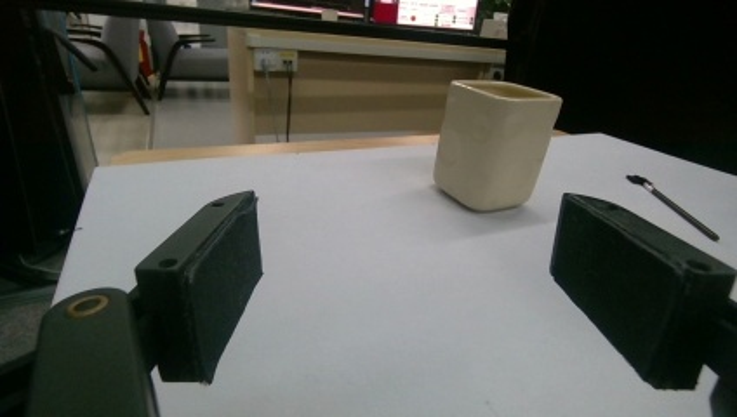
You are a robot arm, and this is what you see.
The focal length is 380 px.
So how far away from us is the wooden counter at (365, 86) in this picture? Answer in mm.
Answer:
approx. 1694 millimetres
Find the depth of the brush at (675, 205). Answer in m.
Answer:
approx. 0.423 metres
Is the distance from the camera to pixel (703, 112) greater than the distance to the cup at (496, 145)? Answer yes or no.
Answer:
yes
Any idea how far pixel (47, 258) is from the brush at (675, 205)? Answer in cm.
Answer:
approx. 161.3 centimetres
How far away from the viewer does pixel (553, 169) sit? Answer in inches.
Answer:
approx. 19.7 inches
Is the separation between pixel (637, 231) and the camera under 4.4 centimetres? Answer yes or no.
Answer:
no
